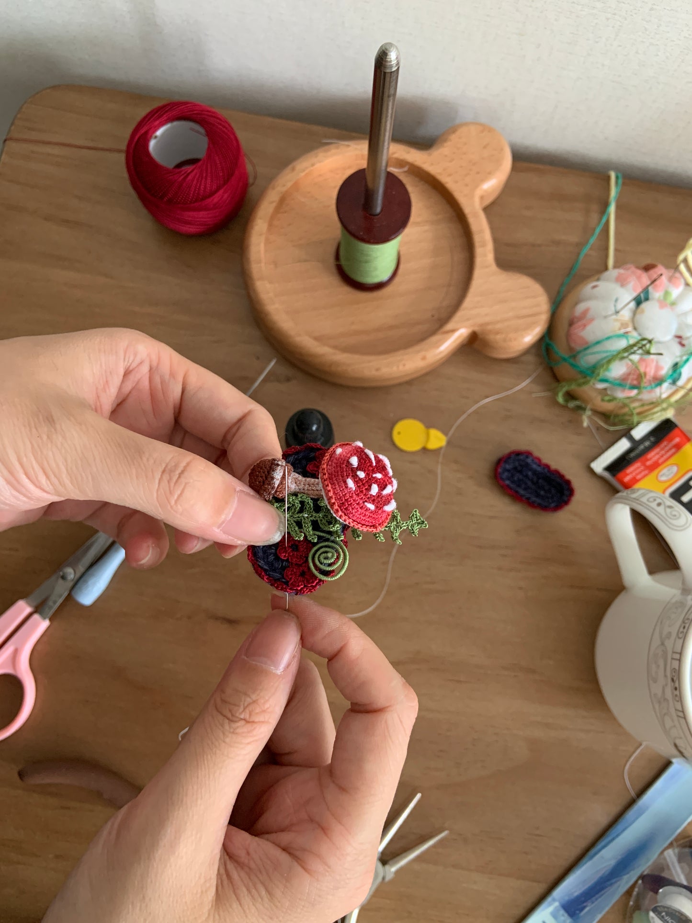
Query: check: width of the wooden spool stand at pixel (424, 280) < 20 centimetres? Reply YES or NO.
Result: YES
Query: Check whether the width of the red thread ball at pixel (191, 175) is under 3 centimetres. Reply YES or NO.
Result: NO
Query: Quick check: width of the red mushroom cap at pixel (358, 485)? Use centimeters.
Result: 3.1
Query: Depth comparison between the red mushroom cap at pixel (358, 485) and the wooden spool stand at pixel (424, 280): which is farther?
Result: wooden spool stand
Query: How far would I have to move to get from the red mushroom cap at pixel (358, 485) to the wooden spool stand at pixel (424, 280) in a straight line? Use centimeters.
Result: 13.7
